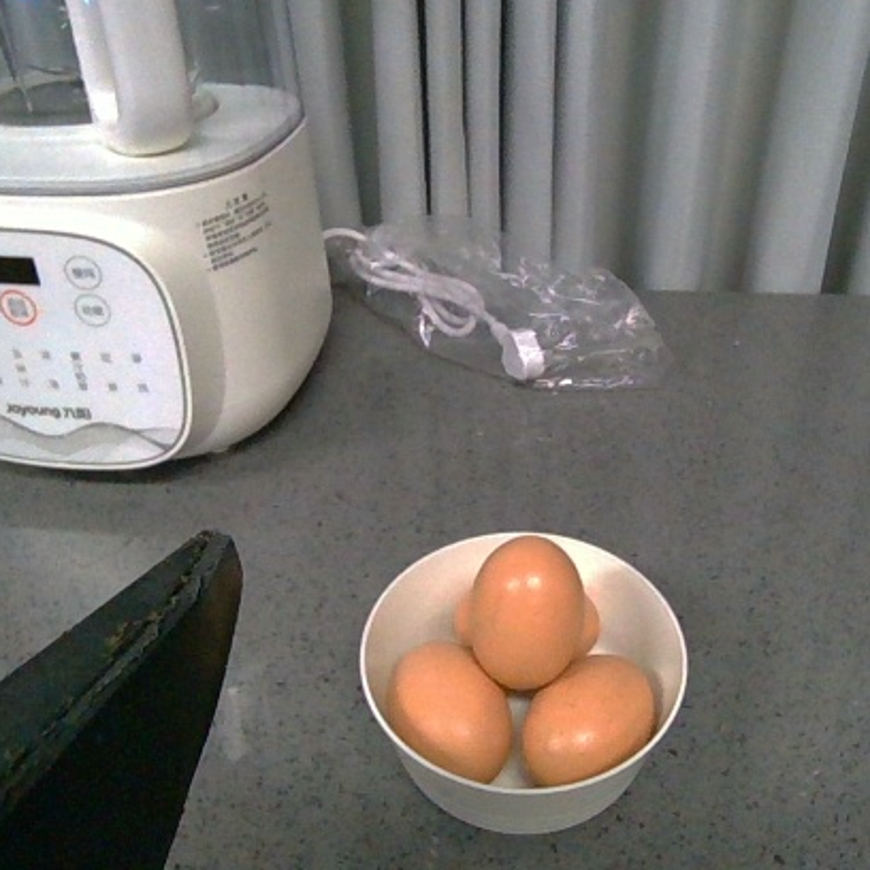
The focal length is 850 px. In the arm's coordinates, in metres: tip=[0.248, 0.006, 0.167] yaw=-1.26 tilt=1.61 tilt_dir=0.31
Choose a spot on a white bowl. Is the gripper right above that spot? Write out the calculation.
White bowl: at (521, 802)
Going straight down, the gripper lands: below the image
Offset right in the image ≈ -0.006 m
Offset up in the image ≈ 0.095 m
Image right, in the arm's axes = (cos(yaw), sin(yaw)) = (cos(-1.26), sin(-1.26)) = (0.306, -0.952)
Image up, in the arm's axes = (-sin(yaw), cos(yaw)) = (0.952, 0.306)
Move = offset right × image right + offset up × image up = -0.006 × (0.306, -0.952) + 0.095 × (0.952, 0.306) = (0.089, 0.035) m
Target = tip + move = (0.248, 0.006) + (0.089, 0.035) = (0.337, 0.041) m
Distance to move = √(0.089² + 0.035²) = 0.096 m
Lined up (within 0.02 m)? 0.096 ≥ 0.02, so no
